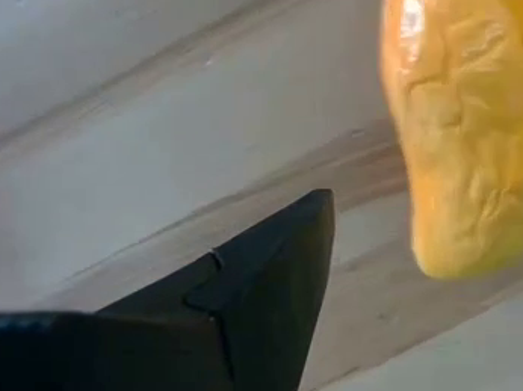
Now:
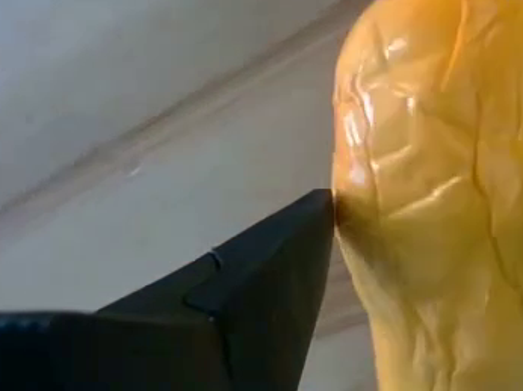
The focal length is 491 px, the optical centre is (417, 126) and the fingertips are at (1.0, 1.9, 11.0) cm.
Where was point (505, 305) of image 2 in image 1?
out of view
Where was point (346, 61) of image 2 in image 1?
out of view
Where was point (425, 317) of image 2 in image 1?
[482, 150]
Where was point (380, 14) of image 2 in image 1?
out of view
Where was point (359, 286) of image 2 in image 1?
[406, 142]
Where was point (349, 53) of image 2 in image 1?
out of view
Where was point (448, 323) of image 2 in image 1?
[501, 151]
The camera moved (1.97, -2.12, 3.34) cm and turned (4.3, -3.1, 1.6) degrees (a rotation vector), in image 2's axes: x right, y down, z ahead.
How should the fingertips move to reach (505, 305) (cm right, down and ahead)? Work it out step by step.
Match in image 1: out of view, so can't triangulate
Depth by eye ≈ 10.0 cm
Right of the camera = (x − centre x) × depth / focal length = (505 − 417) × 10.0 / 491 = 1.8 cm
Down from the camera = (y − centre y) × depth / focal length = (305 − 126) × 10.0 / 491 = 3.6 cm
From the fingertips = (right, down, depth) − fingertips = (1.8, 3.6, 10.0) − (1.0, 1.9, 11.0) = (0.8, 1.7, -1.0) cm
Would closing now pinch that exact spot? maybe
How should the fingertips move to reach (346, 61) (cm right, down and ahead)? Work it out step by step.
Match in image 1: out of view, so can't triangulate
Depth by eye ≈ 10.8 cm
Right of the camera = (x − centre x) × depth / focal length = (346 − 417) × 10.8 / 491 = -1.6 cm
Down from the camera = (y − centre y) × depth / focal length = (61 − 126) × 10.8 / 491 = -1.4 cm
From the fingertips = (right, down, depth) − fingertips = (-1.6, -1.4, 10.8) − (1.0, 1.9, 11.0) = (-2.6, -3.3, -0.2) cm
Would closing now pinch that exact spot? no
